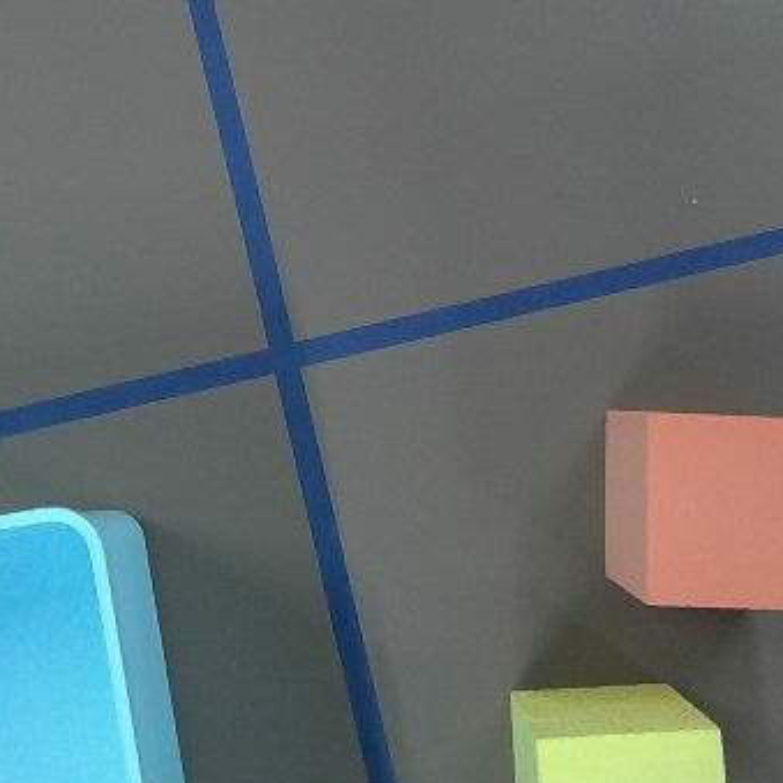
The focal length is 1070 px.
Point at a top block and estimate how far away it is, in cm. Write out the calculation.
Pixel: (714, 497)
Opposite edges: (715, 605), (721, 416)
Size in pixels = √((721 − 715)² + (605 − 416)²) = 189 px
Physical size ≈ 6.0 cm
Distance from the camera = focal length × physical size ÷ size in pixels = 1070 × 6.0 ÷ 189 = 34.0 cm
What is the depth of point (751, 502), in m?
0.343
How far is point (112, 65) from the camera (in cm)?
41.5
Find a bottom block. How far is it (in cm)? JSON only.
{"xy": [617, 763], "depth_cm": 33.7}
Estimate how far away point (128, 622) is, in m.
0.325
